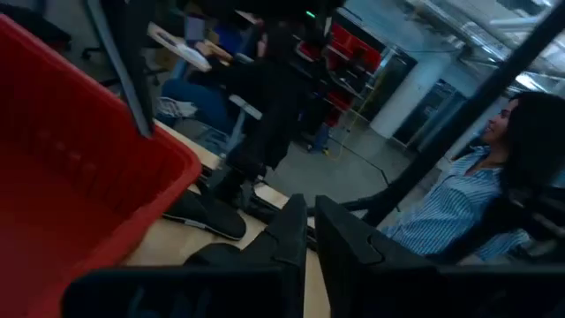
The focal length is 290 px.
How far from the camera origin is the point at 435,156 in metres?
0.664

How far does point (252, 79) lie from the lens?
1.868m

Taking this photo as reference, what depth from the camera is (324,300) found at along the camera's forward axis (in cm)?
68.7

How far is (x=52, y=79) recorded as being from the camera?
0.468m

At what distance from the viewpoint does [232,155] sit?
2.460ft

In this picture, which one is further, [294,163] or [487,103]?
[294,163]

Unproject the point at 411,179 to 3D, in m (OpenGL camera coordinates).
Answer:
(0.311, -0.044, -0.696)

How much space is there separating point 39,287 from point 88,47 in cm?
319.3

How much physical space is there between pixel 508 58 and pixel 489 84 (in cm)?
5.7

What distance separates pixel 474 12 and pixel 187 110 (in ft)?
14.166

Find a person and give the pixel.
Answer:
(494,194)

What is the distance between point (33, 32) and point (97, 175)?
89.57 inches

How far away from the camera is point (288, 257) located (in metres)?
0.061

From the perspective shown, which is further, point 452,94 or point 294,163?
point 452,94

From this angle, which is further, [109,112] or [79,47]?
[79,47]

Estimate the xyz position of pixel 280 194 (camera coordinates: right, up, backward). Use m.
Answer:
(-0.014, -0.110, -0.956)

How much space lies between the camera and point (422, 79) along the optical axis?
5.370 m

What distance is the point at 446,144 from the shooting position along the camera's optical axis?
0.650 m
